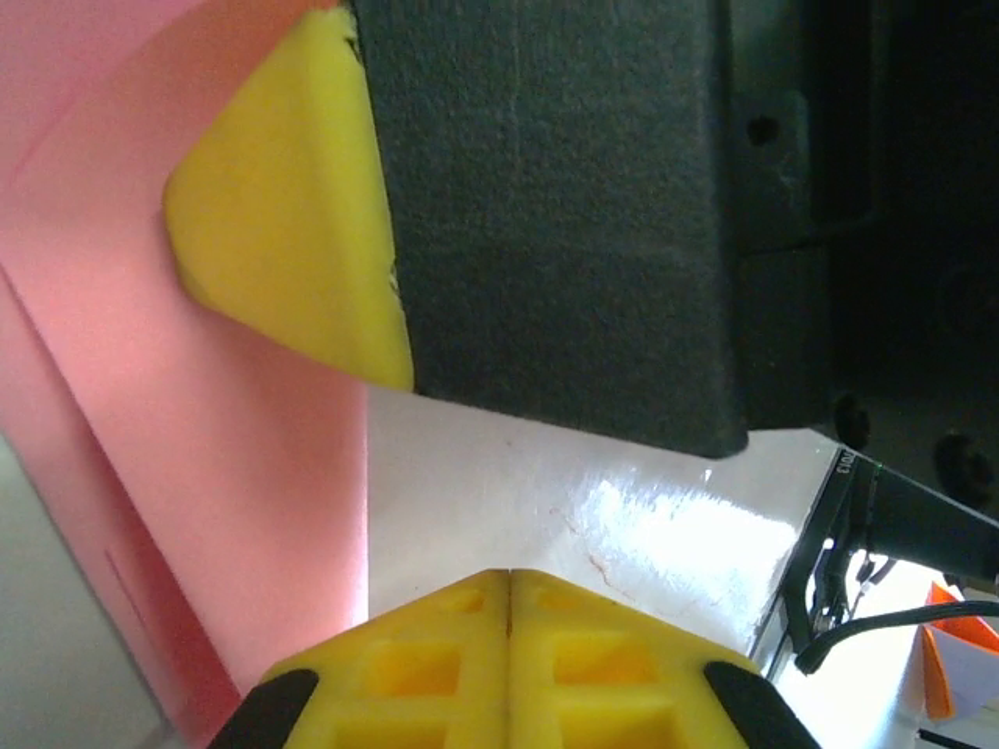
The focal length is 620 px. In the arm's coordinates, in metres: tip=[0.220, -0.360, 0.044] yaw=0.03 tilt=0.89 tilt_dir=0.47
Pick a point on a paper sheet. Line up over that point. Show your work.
Paper sheet: at (188, 515)
Spot straight below the gripper: (399, 556)
Error right in the picture ≈ -0.036 m
Error up in the picture ≈ 0.017 m
Picture right, in the arm's axes = (cos(yaw), sin(yaw)) = (cos(0.03), sin(0.03)) = (1.000, 0.030)
Picture up, in the arm's axes = (-sin(yaw), cos(yaw)) = (-0.030, 1.000)
Move = error right × picture right + error up × picture up = -0.036 × (1.000, 0.030) + 0.017 × (-0.030, 1.000) = (-0.037, 0.016) m
Target = tip + move = (0.220, -0.360) + (-0.037, 0.016) = (0.183, -0.344) m
Length of the move = √((-0.037)² + 0.016²) = 0.040 m
Lined up before moving (within 0.02 m)? 0.040 ≥ 0.02, so no
